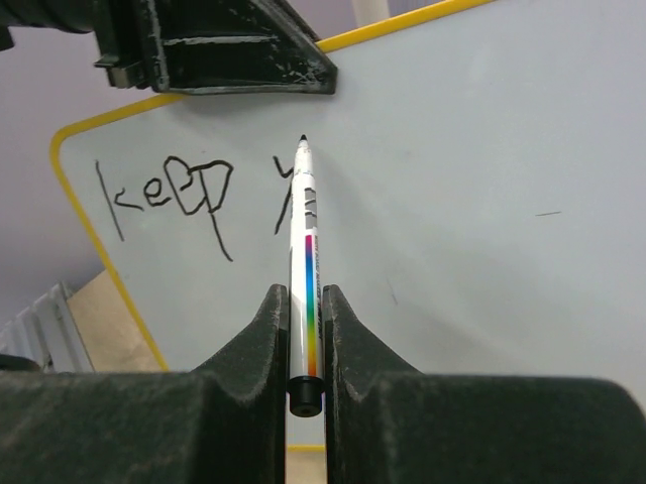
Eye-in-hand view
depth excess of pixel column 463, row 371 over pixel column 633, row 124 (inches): 3.0
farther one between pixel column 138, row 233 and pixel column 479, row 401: pixel column 138, row 233
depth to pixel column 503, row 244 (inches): 9.0
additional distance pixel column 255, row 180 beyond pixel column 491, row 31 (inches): 2.2
